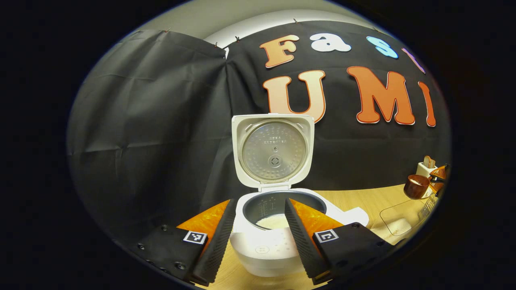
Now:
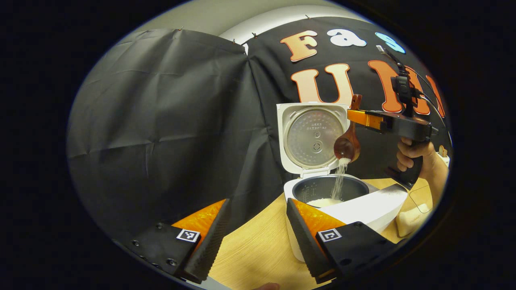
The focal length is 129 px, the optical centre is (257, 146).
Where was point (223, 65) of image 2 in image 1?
[198, 69]
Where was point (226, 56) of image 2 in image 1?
[204, 60]
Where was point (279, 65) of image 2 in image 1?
[254, 71]
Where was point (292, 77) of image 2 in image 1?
[264, 84]
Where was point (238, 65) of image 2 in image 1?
[214, 70]
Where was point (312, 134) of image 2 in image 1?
[269, 148]
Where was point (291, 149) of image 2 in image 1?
[247, 163]
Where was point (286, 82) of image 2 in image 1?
[258, 89]
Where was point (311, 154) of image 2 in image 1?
[269, 168]
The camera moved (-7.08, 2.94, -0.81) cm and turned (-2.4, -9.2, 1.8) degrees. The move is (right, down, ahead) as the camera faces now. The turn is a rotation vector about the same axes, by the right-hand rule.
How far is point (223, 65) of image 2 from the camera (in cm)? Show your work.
Same point in image 1: (198, 69)
Lens distortion: too large to triangulate
Depth ≈ 66.6 cm
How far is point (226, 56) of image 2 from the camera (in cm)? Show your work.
Same point in image 1: (204, 60)
Lens distortion: too large to triangulate
Depth ≈ 70.5 cm
